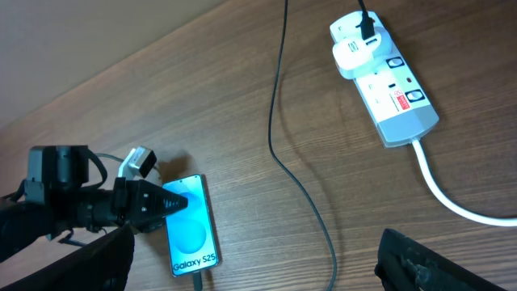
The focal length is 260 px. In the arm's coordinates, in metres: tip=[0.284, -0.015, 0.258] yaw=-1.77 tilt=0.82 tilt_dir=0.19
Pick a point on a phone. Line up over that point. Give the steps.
Phone: at (192, 246)
Spot straight below the gripper: (336, 234)
Error right in the picture ≈ -0.208 m
Error up in the picture ≈ -0.020 m
Picture right, in the arm's axes = (cos(yaw), sin(yaw)) = (cos(-1.77), sin(-1.77)) = (-0.198, -0.980)
Picture up, in the arm's axes = (-sin(yaw), cos(yaw)) = (0.980, -0.198)
Move = error right * picture right + error up * picture up = -0.208 * (-0.198, -0.980) + (-0.020) * (0.980, -0.198) = (0.022, 0.208) m
Target = tip + move = (0.284, -0.015) + (0.022, 0.208) = (0.306, 0.193) m
Distance to move = sqrt(0.022^2 + 0.208^2) = 0.209 m
Lined up before the move (within 0.02 m)? 0.209 >= 0.02, so no
